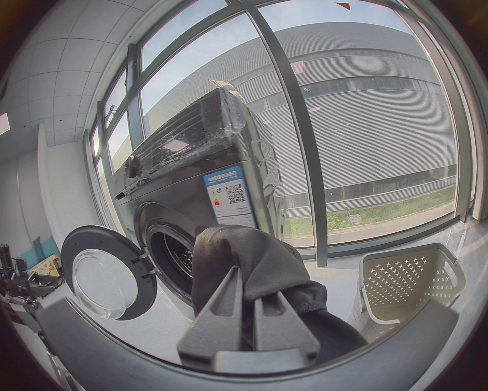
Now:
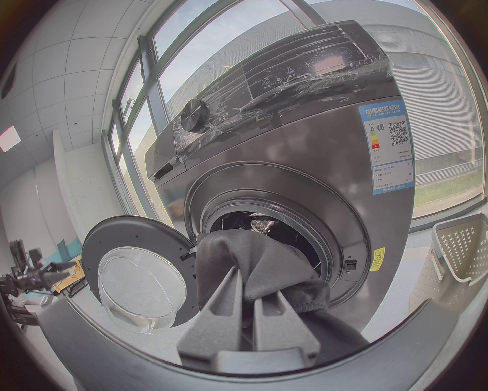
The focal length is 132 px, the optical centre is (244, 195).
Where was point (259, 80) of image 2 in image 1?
[156, 154]
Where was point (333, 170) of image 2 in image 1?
[195, 217]
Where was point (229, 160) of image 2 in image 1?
[150, 200]
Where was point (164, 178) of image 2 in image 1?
[121, 201]
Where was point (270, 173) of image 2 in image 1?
[169, 212]
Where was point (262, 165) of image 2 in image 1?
[164, 207]
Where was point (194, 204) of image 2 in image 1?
[139, 222]
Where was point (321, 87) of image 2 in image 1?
[181, 164]
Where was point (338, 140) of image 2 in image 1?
[195, 199]
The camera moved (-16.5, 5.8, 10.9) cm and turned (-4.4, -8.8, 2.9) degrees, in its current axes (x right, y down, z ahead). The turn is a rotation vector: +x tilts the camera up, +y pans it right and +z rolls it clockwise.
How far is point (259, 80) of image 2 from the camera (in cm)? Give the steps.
Same point in image 1: (156, 154)
Lens distortion: too large to triangulate
Depth: about 13.9 cm
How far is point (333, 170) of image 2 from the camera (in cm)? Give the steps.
Same point in image 1: (195, 217)
Lens distortion: too large to triangulate
Depth: about 14.6 cm
